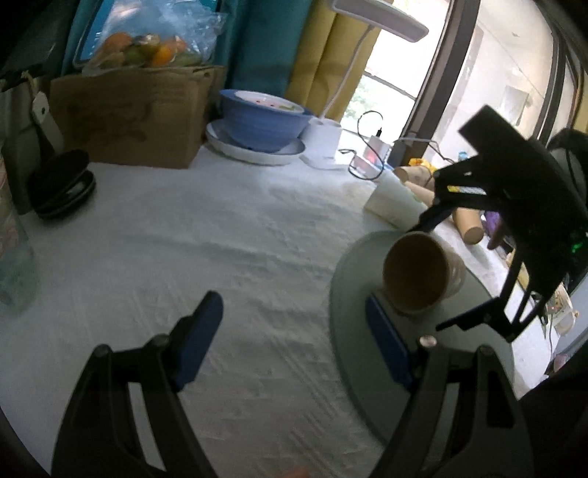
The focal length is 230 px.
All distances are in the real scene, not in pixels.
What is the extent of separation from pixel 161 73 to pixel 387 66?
7.200 ft

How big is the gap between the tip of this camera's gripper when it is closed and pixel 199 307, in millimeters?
56

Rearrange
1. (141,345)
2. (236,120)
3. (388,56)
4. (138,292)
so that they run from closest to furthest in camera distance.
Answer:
(141,345), (138,292), (236,120), (388,56)

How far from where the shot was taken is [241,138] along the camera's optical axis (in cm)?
31.8

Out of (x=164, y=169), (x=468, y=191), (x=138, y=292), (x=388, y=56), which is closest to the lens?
(x=138, y=292)

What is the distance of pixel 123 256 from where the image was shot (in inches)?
5.73

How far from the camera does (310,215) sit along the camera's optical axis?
0.878 ft

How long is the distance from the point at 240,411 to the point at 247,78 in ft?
1.580

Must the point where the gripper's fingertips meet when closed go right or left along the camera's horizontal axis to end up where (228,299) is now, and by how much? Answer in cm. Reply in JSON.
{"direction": "left", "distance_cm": 4.6}

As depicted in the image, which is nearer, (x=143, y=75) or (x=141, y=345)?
(x=141, y=345)

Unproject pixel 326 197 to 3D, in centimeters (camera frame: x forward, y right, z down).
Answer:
(31.4, 5.0, -5.7)

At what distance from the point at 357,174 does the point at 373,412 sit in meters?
0.411

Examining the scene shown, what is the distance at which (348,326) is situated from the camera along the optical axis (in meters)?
0.165

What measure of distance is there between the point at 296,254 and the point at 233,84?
1.231 ft

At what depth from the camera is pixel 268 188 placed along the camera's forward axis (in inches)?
11.17

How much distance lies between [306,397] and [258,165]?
0.303 metres

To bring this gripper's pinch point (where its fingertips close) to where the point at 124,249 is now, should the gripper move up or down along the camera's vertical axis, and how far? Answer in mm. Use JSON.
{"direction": "up", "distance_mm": 25}

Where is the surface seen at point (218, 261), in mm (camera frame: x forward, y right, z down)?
(176, -59, 20)

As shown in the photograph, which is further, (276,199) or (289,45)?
(289,45)

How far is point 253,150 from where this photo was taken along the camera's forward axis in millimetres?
337

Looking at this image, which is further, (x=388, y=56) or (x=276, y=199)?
(x=388, y=56)

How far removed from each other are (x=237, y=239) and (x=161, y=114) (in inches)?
6.84

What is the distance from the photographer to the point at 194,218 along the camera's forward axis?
20.4 centimetres

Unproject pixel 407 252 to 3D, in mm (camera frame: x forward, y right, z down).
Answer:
(209, 120, 16)

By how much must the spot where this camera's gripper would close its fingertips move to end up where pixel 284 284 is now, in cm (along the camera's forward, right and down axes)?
(5.0, -0.5, 0.3)

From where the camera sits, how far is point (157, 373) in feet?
0.175

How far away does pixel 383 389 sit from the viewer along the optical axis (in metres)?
0.128
